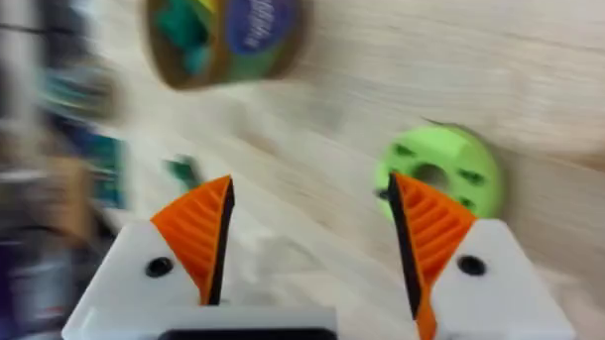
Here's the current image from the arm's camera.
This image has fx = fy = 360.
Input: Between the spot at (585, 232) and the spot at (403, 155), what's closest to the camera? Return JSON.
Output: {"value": "spot at (585, 232)"}
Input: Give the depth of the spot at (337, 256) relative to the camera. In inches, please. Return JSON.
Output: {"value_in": 14.3}
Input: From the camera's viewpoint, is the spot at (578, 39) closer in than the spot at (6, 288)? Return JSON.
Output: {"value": true}
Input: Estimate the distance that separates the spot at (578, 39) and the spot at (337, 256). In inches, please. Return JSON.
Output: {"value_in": 10.1}
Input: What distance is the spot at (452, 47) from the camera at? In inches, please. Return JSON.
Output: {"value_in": 10.0}
